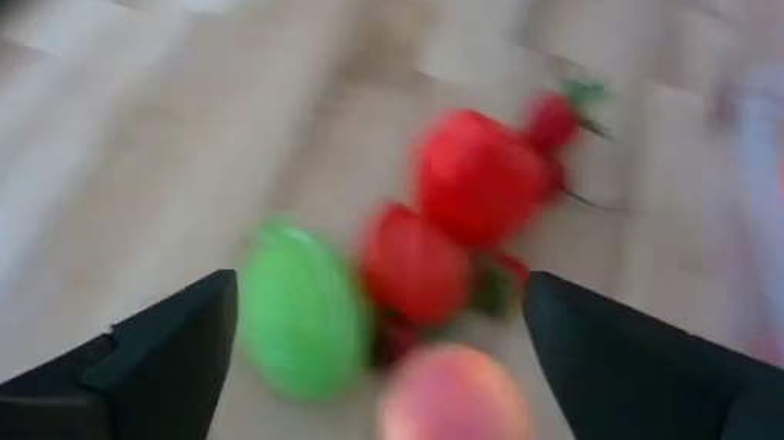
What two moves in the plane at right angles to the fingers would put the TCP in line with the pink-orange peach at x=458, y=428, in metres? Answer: 0.030 to the right, 0.069 down
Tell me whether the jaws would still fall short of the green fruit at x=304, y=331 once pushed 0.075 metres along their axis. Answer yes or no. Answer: no
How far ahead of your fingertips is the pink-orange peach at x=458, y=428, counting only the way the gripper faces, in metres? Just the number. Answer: 0.032
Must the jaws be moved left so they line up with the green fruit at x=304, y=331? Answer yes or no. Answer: yes
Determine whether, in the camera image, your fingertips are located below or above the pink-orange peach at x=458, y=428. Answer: above
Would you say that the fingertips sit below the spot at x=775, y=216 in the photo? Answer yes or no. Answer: yes
